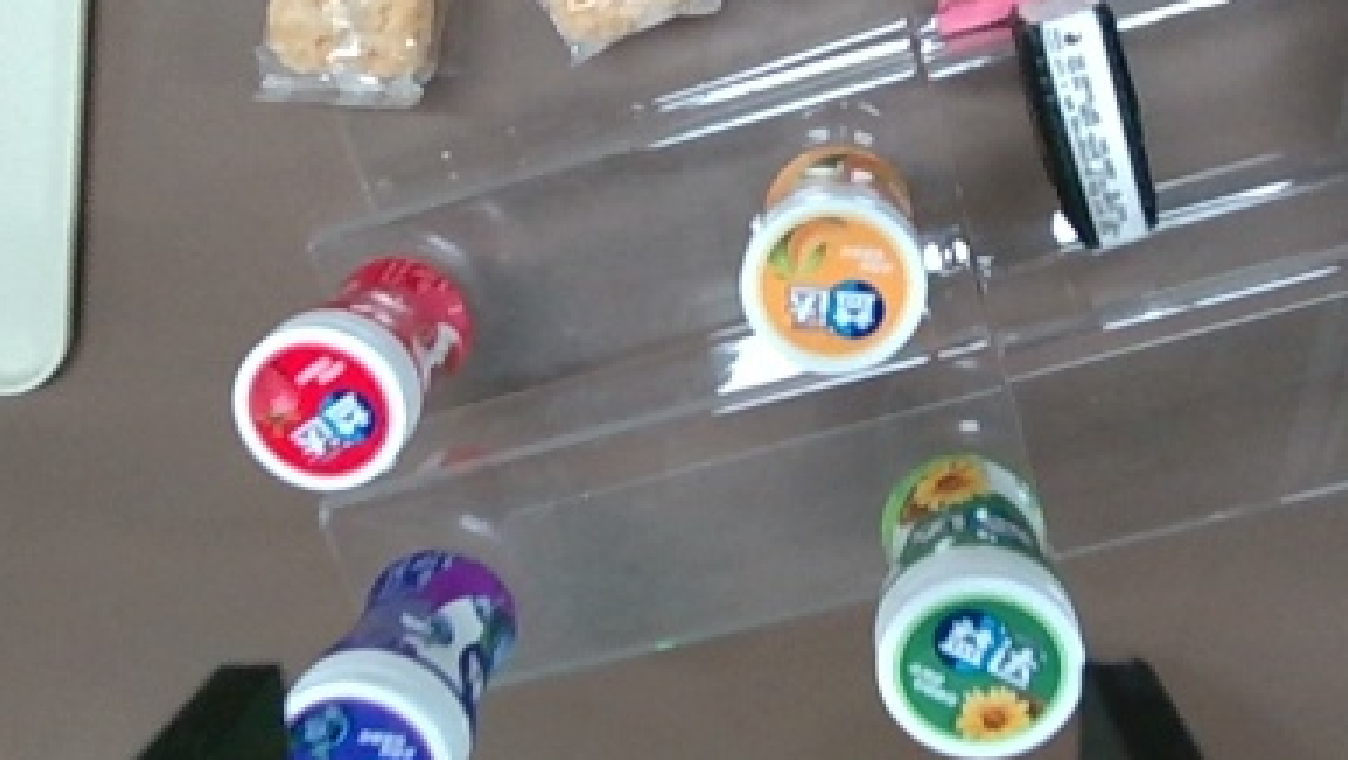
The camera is 55.1 cm above the table.
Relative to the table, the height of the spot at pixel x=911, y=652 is 23.2 cm.
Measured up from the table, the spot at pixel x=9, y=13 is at 0.0 cm.
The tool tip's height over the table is 41.3 cm.
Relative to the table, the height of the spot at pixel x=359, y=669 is 22.5 cm.
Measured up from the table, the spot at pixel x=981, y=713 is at 23.2 cm.
